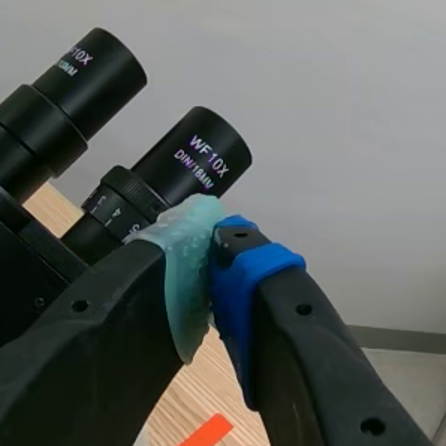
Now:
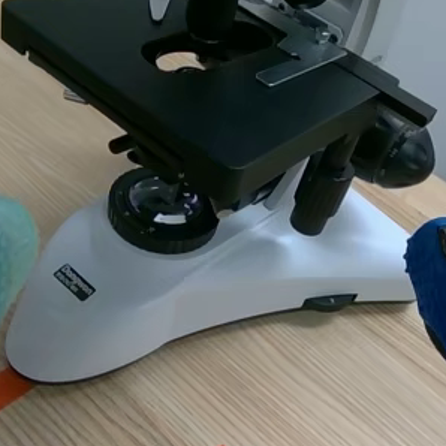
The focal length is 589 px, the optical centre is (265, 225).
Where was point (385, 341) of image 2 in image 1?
out of view
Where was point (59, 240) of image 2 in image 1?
out of view
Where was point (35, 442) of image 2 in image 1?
out of view
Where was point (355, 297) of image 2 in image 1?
out of view
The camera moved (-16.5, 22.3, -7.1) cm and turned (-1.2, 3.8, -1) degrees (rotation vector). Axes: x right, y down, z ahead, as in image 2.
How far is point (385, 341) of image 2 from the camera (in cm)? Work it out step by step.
Match in image 1: out of view, so can't triangulate
Depth by eye ≈ 42.4 cm
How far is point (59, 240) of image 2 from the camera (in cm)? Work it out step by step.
Match in image 1: out of view, so can't triangulate
Depth by eye ≈ 33.1 cm
